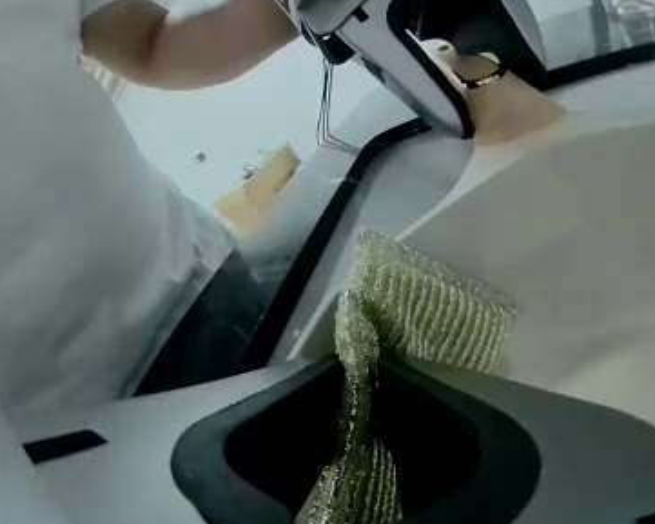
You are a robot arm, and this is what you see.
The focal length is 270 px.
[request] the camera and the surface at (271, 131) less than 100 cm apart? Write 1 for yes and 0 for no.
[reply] 0
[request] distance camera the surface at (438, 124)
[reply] 13.1 cm
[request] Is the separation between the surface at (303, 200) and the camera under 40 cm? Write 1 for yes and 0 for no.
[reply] 1
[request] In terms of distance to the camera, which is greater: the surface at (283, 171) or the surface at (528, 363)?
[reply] The surface at (283, 171)
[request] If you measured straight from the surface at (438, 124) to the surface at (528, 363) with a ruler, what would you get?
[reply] 13.8 cm
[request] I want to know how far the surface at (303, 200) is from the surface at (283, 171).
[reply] 205.4 cm
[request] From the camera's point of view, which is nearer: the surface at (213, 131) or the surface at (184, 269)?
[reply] The surface at (184, 269)
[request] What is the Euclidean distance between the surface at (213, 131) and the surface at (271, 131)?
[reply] 72.5 cm
